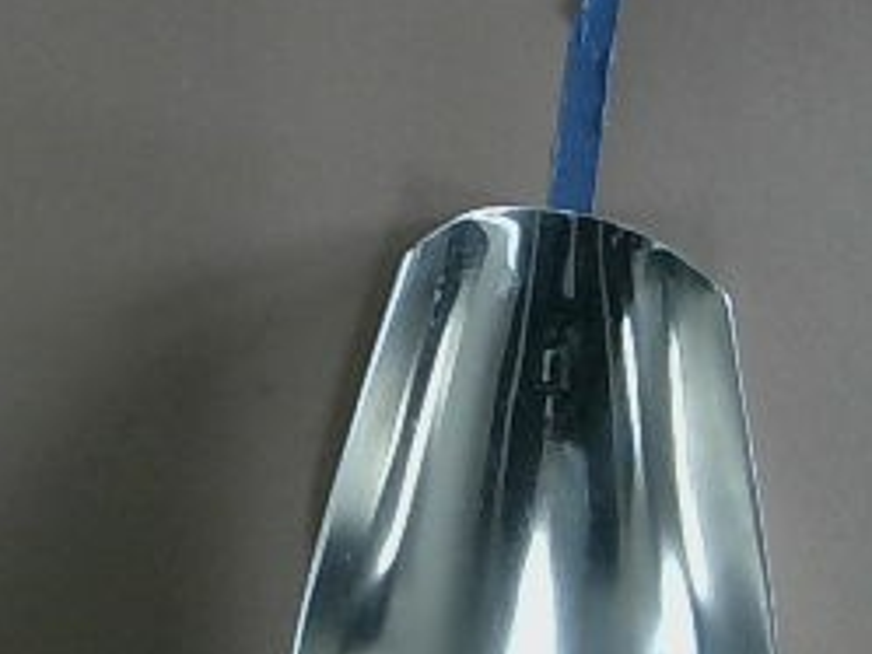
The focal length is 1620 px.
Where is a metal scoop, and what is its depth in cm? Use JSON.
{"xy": [534, 613], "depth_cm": 33.7}
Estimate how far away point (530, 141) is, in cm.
36.4
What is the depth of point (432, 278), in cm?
34.8
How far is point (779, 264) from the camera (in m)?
0.361
